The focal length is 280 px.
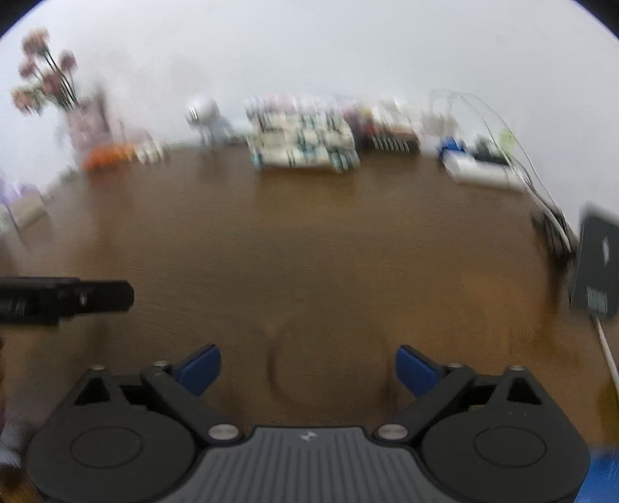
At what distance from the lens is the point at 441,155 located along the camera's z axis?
1.553 feet

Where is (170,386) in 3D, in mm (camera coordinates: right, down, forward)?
(-38, 30, 70)

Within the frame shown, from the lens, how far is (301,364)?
17.3 cm

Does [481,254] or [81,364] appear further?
[481,254]

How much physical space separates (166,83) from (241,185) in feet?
1.782

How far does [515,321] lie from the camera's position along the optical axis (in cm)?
18.4

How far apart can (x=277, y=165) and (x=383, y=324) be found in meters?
0.339

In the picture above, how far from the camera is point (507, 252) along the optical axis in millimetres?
253

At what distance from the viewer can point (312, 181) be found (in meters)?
0.391

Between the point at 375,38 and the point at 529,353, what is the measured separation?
0.620 meters

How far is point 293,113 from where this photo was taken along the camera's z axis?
1.278ft

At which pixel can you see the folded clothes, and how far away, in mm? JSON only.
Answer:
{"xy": [303, 149], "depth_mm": 408}

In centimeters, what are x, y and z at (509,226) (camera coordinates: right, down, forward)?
(25.3, -6.7, 29.3)

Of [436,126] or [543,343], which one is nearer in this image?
[543,343]

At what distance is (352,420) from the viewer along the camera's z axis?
0.143 m

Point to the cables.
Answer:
[506, 159]

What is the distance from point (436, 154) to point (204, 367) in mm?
570

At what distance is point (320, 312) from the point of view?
0.673 ft

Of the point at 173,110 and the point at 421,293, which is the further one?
the point at 173,110
